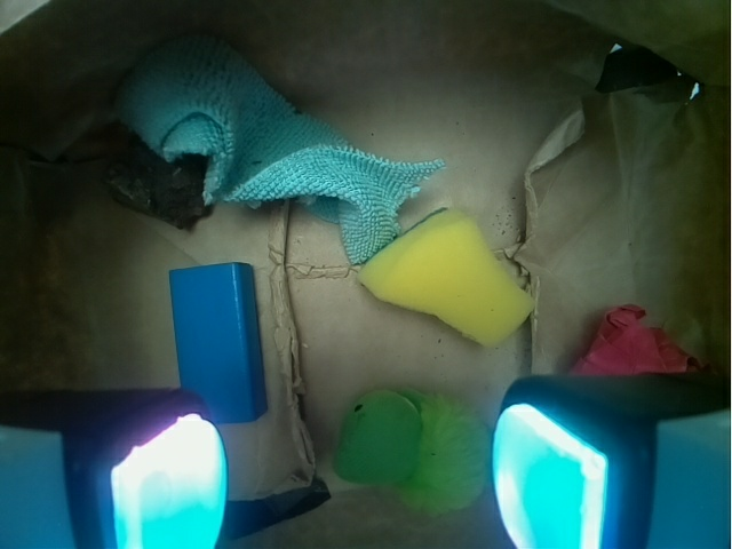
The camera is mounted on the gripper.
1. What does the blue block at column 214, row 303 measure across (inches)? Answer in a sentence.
The real width of the blue block at column 214, row 303 is roughly 1.4 inches.
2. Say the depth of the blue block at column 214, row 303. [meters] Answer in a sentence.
In this image, the depth of the blue block at column 214, row 303 is roughly 0.159 meters.
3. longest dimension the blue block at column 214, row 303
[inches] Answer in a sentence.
The maximum extent of the blue block at column 214, row 303 is roughly 2.6 inches.
